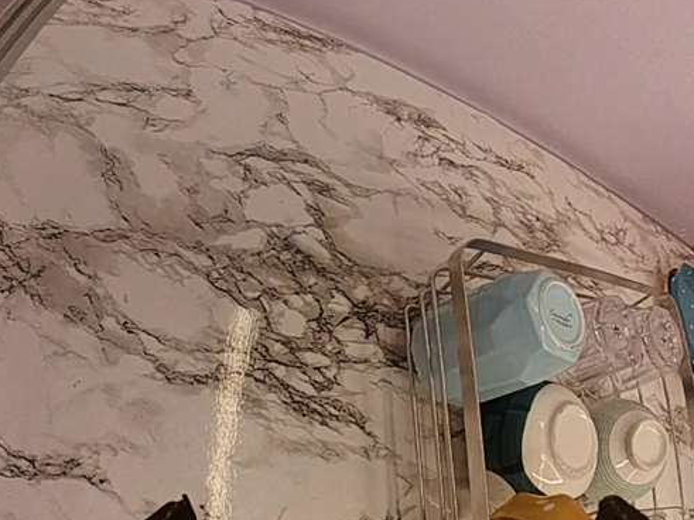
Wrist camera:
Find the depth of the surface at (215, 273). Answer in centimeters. 33.6 centimeters.
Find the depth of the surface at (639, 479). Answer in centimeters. 33.6 centimeters.
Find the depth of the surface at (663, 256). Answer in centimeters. 68.8 centimeters.
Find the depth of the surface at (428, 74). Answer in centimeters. 55.6 centimeters.
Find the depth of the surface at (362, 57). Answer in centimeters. 51.6 centimeters.
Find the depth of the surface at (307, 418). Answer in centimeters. 32.2 centimeters.
